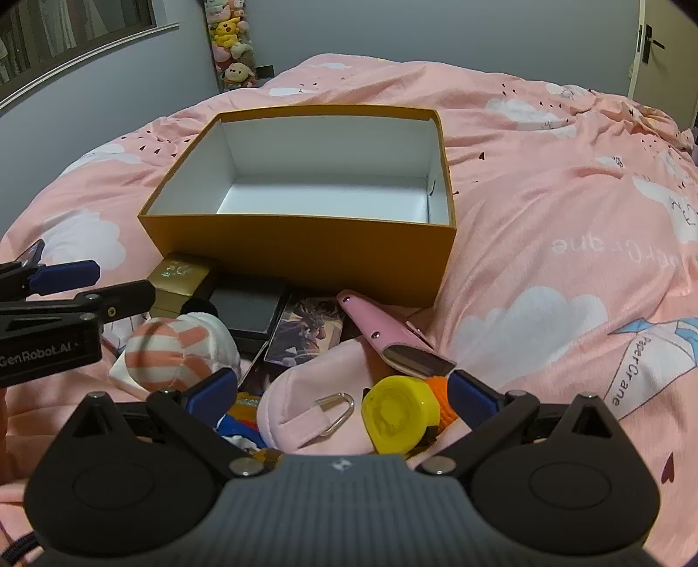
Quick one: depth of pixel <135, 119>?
122.1 cm
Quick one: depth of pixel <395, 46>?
149.6 cm
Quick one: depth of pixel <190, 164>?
34.7 cm
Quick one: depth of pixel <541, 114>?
56.3 cm
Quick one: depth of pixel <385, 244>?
26.0 cm
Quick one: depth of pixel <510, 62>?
134.5 cm
